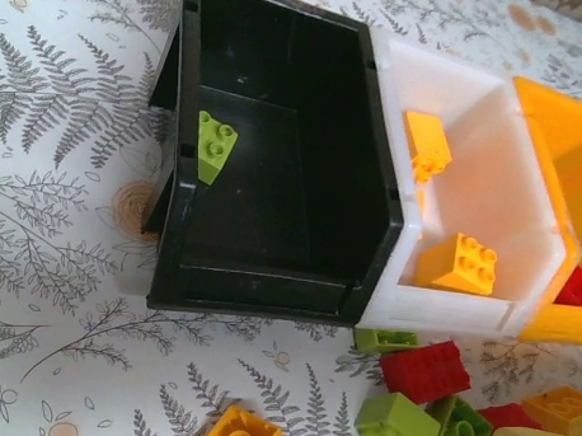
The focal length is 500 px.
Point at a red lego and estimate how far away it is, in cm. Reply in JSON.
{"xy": [427, 374], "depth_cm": 29.8}
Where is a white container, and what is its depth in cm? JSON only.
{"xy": [489, 195], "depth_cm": 34.0}
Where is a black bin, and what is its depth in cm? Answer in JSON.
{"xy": [290, 237], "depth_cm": 31.9}
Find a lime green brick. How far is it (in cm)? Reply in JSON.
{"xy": [392, 421], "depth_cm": 26.3}
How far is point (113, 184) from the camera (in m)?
0.288
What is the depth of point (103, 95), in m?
0.308
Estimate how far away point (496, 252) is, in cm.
33.0
